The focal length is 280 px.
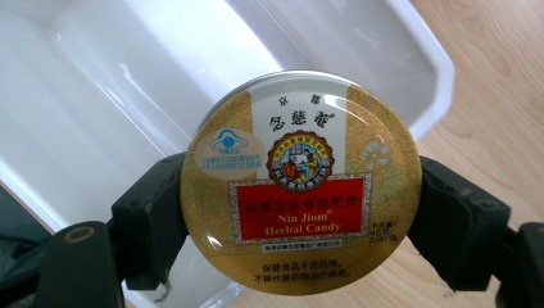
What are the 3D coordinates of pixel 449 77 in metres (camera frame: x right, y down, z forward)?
(0.155, -0.066, 0.240)

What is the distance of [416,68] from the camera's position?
0.784 ft

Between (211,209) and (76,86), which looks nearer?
(211,209)

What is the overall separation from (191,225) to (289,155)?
0.114 feet

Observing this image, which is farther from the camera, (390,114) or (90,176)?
(90,176)

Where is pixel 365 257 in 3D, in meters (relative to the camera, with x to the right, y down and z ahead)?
(0.028, 0.031, 0.084)

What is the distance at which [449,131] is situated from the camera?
247 mm

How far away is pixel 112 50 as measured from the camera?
232 mm

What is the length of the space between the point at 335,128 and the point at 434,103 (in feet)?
0.705

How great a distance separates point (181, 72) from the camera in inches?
9.26

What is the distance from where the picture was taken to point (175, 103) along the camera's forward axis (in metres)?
0.239

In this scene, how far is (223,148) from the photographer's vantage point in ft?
0.242

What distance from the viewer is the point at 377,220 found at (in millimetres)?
81

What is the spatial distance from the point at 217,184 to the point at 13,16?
0.877ft

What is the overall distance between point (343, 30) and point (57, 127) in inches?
10.10

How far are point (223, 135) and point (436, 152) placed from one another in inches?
9.39

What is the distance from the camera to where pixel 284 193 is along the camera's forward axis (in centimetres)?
7.7

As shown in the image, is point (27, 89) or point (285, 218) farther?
point (27, 89)

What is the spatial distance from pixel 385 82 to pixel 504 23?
11.1 centimetres

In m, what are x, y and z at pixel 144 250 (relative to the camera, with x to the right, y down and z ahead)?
(-0.031, 0.024, 0.068)

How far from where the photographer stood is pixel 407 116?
0.799 ft
